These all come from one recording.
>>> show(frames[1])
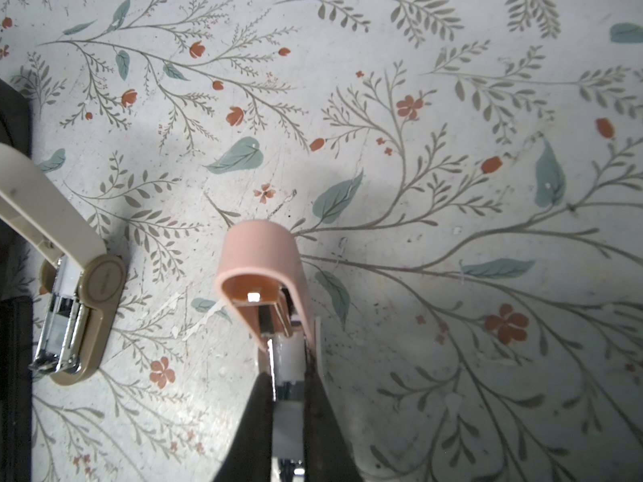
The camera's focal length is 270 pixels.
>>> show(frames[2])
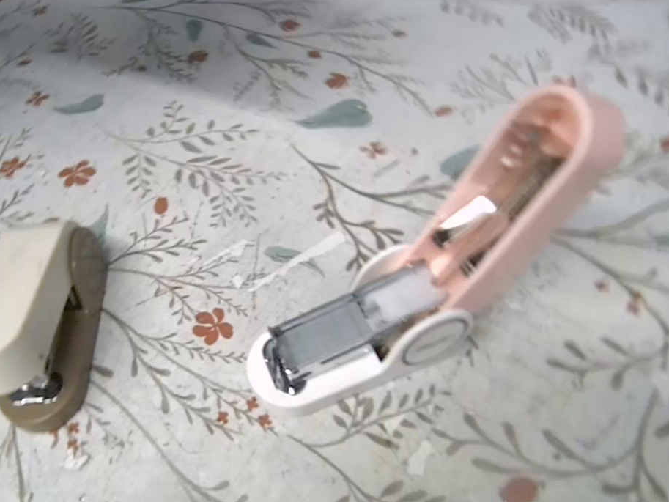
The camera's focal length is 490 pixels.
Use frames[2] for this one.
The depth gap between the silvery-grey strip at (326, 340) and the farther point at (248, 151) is 7.6 cm.
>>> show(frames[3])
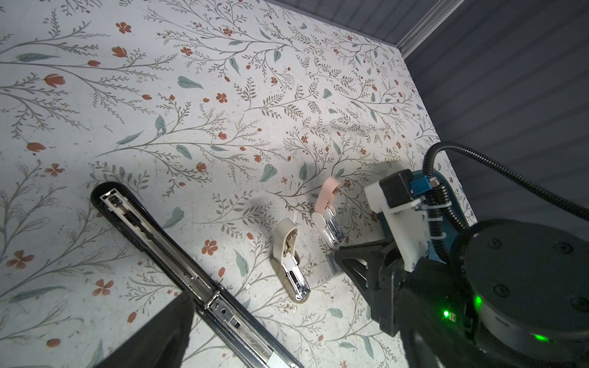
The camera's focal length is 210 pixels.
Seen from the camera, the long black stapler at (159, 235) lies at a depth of 19.6 cm.
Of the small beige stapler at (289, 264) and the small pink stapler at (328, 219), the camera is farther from the small pink stapler.
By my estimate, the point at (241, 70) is 34.1 cm from the camera.
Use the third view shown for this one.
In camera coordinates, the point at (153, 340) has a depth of 6.8 cm.
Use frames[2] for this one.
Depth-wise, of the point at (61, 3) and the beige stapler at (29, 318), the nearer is the beige stapler at (29, 318).
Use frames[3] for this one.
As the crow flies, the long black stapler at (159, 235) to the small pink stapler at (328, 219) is 20.7 cm.
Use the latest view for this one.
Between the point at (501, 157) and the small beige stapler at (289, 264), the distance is 64.1 cm.
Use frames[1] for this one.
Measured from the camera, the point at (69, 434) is 12.8 cm away.
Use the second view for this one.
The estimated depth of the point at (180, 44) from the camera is 27.3 cm.
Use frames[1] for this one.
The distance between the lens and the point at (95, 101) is 16.3 cm.
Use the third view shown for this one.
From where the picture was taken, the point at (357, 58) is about 53.2 cm away.
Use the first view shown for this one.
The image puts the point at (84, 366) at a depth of 12.5 cm.
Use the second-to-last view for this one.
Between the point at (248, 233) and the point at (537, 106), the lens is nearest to the point at (537, 106).
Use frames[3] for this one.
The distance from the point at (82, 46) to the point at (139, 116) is 9.8 cm.
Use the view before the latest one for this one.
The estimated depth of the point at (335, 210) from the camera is 20.0 cm.
